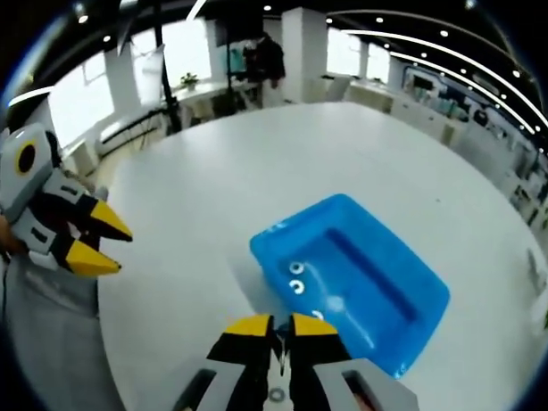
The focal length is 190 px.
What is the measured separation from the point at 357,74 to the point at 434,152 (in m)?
5.38

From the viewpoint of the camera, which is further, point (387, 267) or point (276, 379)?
point (387, 267)

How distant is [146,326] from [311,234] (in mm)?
222

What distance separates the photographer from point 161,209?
0.28 m

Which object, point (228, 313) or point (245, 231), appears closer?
point (228, 313)

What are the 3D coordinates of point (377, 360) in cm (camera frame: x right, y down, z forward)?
(9.7, 14.2, 11.1)

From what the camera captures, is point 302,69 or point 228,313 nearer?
point 228,313

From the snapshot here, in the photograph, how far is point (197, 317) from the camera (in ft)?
0.52

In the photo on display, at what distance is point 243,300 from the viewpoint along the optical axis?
0.17 m

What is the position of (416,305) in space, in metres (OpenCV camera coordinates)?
(0.154, 0.104, 0.139)

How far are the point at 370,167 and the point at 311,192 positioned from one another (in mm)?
169

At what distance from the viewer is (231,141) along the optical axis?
18.29 inches

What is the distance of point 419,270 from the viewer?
0.14m

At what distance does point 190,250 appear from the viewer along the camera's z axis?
221 millimetres

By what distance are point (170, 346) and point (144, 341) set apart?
0.119 feet

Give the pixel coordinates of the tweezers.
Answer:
[281, 350]

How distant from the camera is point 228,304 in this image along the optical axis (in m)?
0.17

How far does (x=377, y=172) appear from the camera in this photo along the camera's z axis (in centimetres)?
34.5
